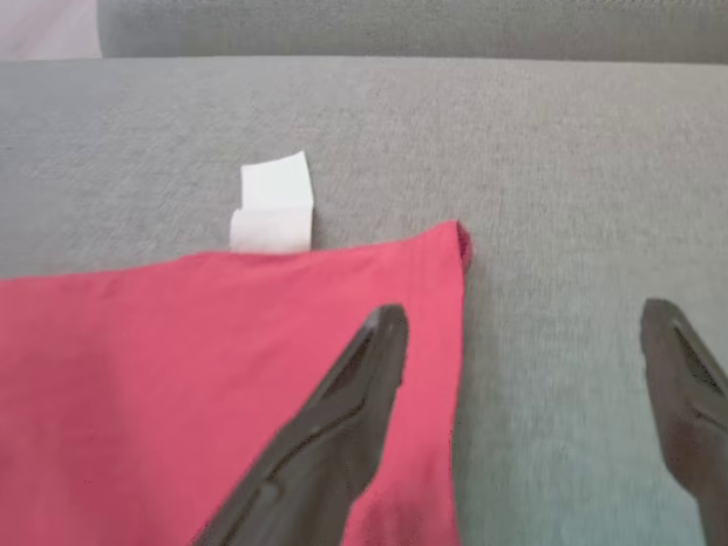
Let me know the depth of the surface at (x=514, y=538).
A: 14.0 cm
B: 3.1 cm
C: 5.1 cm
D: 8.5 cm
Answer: A
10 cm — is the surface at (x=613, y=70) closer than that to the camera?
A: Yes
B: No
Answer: B
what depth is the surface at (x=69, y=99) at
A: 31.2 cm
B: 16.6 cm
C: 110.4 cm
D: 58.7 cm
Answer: A
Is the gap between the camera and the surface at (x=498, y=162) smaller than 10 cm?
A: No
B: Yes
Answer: A
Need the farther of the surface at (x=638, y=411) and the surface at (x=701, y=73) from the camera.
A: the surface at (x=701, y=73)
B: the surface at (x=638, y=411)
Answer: A
